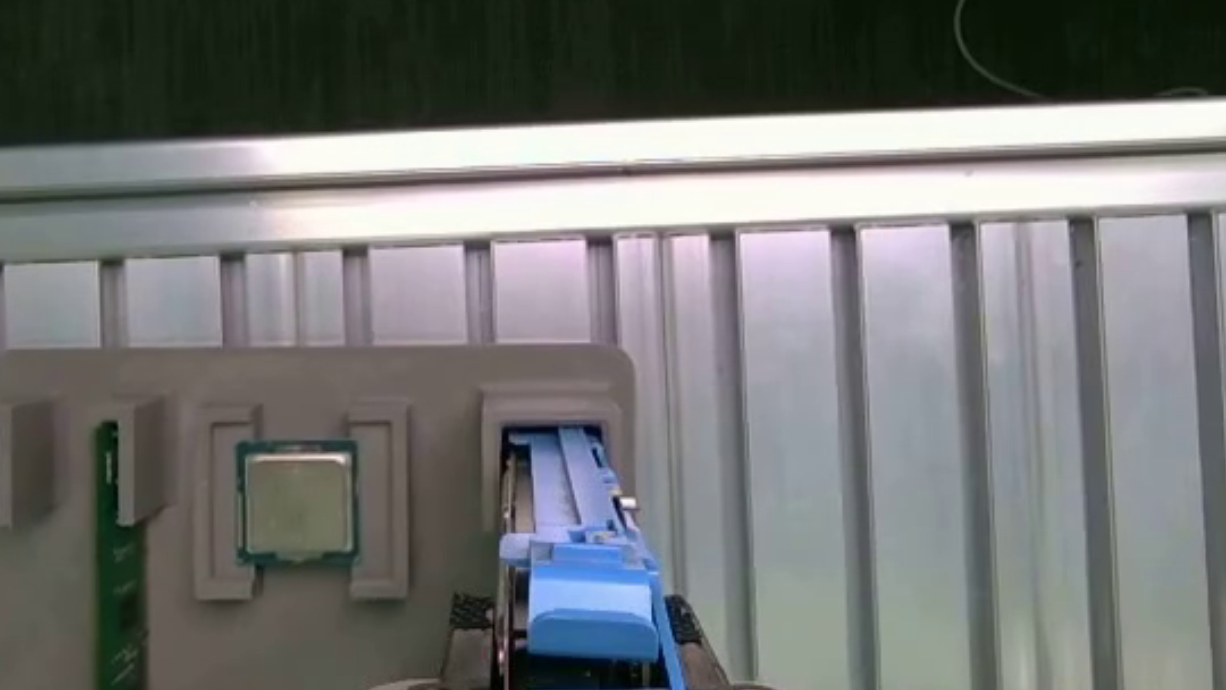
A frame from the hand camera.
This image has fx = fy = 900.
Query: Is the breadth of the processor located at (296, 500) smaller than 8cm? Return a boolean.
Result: True
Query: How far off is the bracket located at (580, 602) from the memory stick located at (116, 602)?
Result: 19cm.
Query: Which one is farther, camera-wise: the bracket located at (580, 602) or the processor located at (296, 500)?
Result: The processor.
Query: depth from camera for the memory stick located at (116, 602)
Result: 26cm.
